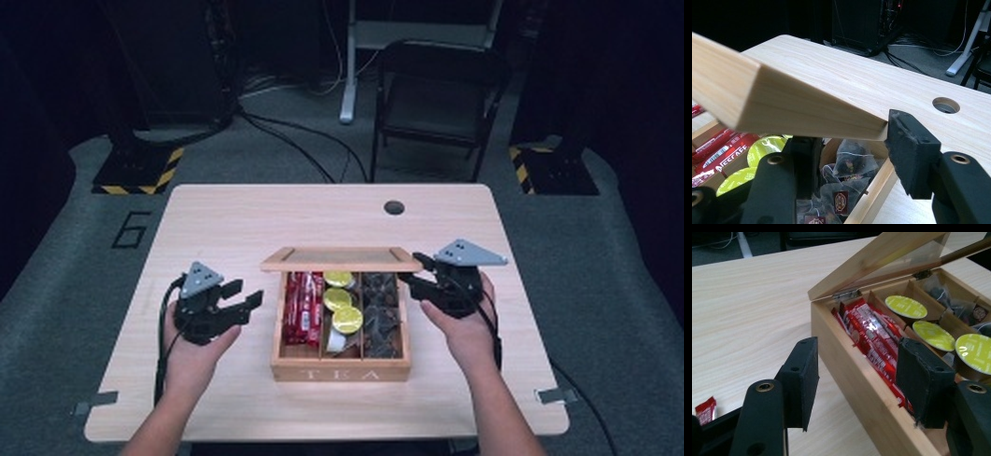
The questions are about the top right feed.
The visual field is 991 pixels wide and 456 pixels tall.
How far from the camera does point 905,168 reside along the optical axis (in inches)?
3.16

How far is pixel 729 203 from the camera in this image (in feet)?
0.198

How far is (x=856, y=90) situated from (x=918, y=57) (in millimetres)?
1676

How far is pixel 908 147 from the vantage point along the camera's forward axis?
0.078 metres

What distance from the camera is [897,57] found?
1901mm

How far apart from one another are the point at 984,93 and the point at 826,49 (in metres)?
0.405

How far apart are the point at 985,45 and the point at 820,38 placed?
4.081ft

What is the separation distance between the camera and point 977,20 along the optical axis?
1630mm

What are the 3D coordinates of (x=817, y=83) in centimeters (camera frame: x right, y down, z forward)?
(-5.4, -6.5, 46.0)

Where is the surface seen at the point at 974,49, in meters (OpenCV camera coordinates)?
(1.197, -0.568, 1.837)

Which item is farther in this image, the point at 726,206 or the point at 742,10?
the point at 742,10

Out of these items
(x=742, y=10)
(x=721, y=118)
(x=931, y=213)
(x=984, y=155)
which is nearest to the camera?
(x=721, y=118)

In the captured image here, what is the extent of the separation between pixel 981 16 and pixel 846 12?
1059 mm

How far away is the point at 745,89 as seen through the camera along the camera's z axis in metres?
0.039

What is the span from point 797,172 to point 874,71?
450 mm

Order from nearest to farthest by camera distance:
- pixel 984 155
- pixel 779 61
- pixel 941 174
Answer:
pixel 941 174 < pixel 984 155 < pixel 779 61

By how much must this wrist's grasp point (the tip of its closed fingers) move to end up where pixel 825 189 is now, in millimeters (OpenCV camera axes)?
(-24, 75, 101)

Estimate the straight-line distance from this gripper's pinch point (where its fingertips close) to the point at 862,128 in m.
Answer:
0.028

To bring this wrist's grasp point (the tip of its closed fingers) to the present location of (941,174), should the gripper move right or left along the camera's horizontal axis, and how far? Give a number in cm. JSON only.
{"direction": "right", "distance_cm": 2.6}

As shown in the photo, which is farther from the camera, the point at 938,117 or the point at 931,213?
the point at 938,117

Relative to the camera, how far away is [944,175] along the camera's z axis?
2.55 inches

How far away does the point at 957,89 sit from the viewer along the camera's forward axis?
44.1 centimetres

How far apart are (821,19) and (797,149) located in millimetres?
1816

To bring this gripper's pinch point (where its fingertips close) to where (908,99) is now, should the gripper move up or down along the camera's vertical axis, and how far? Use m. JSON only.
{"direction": "up", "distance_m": 0.032}

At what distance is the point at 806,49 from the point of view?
1.951 feet

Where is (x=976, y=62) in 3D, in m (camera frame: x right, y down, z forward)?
(0.645, -0.239, 0.976)

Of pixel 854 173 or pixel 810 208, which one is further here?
pixel 854 173
